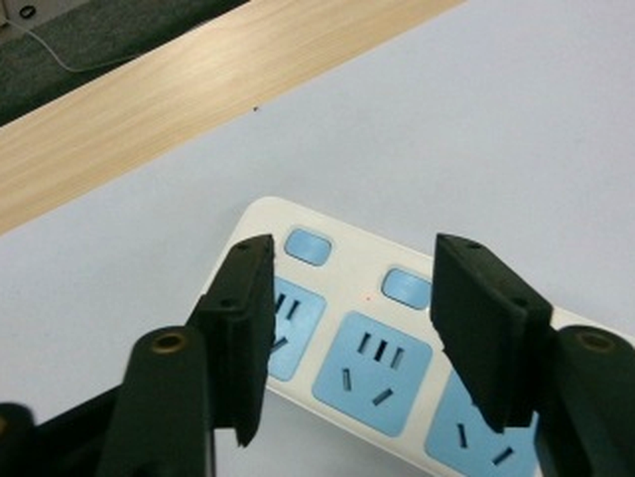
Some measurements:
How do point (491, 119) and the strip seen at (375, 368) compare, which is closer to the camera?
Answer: the strip seen at (375, 368)
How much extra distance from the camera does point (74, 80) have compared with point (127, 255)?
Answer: 100.4 cm
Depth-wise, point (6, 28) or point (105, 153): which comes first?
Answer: point (105, 153)
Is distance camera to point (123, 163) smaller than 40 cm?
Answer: yes
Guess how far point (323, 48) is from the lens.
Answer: 27.0 cm
